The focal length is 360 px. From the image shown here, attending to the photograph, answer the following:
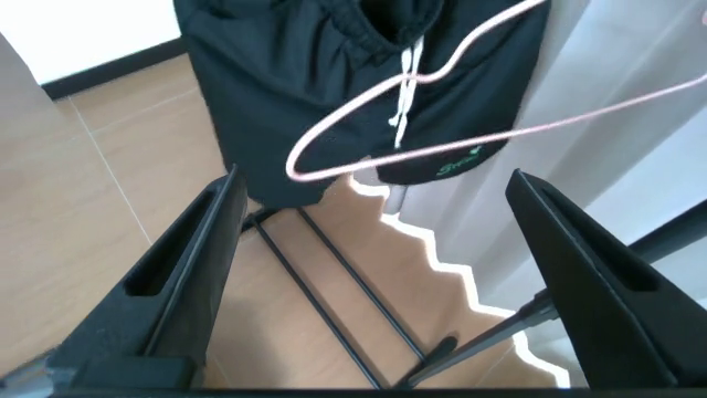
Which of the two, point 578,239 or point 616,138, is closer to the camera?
point 578,239

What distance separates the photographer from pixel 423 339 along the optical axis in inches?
46.38

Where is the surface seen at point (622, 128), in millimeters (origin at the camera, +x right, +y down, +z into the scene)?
(468, -125, 605)

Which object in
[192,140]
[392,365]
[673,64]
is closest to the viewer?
[673,64]

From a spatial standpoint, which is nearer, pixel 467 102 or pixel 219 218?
pixel 219 218

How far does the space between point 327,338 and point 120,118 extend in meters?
1.264

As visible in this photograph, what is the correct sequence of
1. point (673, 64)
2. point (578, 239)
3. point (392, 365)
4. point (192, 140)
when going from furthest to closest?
1. point (192, 140)
2. point (392, 365)
3. point (673, 64)
4. point (578, 239)

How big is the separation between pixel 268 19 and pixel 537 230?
41.3cm

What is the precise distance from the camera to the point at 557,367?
1120mm

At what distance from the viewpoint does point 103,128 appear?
1.474 meters

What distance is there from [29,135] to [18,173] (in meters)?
0.192

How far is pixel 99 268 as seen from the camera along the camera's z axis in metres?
1.160

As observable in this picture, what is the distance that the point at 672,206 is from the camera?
1.994 feet

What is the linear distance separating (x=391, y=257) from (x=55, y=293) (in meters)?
1.100

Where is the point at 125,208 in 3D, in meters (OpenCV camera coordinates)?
(-0.823, 0.026, 1.289)

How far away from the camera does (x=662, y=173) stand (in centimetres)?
59.1

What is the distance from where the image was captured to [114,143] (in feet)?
4.723

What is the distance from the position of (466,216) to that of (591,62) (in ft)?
1.769

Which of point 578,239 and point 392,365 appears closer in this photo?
point 578,239

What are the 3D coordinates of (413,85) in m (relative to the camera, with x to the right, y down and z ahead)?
(0.087, -0.160, 0.492)

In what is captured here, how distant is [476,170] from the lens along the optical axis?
3.037ft

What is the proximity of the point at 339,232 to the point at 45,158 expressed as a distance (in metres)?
1.173

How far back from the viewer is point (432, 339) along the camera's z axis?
3.875ft
